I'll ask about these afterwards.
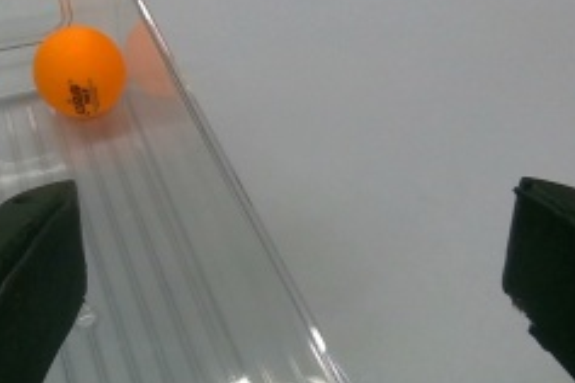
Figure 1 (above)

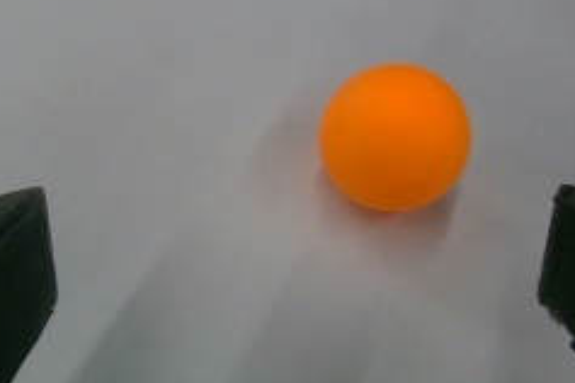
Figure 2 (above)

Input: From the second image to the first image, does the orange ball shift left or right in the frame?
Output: Left.
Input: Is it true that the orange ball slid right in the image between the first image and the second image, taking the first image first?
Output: Yes.
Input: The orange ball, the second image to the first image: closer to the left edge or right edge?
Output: Left edge.
